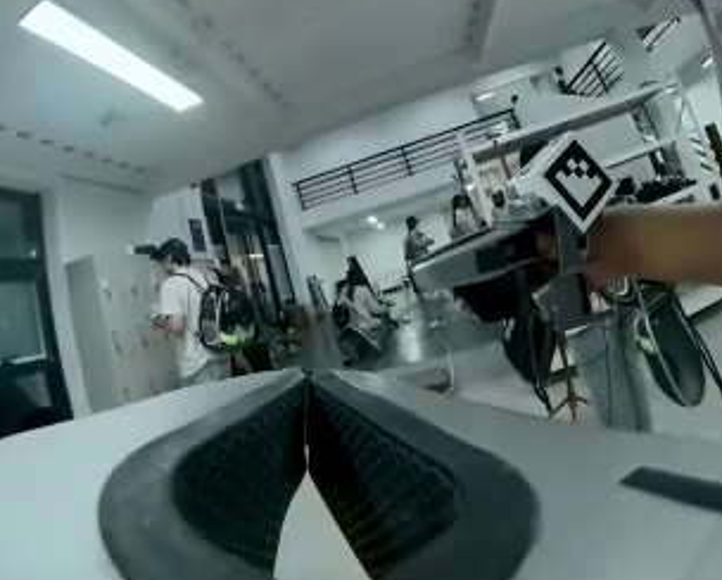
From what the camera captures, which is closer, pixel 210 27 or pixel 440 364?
pixel 210 27

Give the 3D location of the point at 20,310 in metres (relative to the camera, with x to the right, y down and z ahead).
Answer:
(-2.849, 0.355, 2.310)

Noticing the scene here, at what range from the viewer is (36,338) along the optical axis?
8.013 ft

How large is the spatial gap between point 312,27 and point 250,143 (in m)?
1.597

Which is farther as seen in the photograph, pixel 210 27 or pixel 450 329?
pixel 450 329

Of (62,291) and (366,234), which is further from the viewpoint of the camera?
(366,234)

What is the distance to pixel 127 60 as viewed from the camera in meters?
1.308

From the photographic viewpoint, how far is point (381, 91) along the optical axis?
3.084m

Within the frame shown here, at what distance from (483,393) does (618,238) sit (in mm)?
2907

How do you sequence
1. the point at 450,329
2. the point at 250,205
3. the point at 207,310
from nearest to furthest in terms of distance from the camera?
the point at 207,310 → the point at 450,329 → the point at 250,205

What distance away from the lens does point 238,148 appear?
3.382 m

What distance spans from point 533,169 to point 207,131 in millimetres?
3579

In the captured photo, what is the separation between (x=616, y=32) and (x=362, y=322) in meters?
4.081

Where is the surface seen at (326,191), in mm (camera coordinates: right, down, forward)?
(-524, -1533, 5437)

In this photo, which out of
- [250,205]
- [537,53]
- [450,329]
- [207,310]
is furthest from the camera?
[250,205]

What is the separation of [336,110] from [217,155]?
139.3cm

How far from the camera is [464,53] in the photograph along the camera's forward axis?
290.5 centimetres

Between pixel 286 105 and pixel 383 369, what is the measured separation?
2.738m

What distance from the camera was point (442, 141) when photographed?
5338 millimetres

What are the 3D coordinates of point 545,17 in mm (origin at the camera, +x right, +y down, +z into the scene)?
(1901, -2468, 2669)

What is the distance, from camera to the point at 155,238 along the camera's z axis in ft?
12.339

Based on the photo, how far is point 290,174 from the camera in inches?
213.75

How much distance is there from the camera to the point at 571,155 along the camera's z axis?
0.286 meters
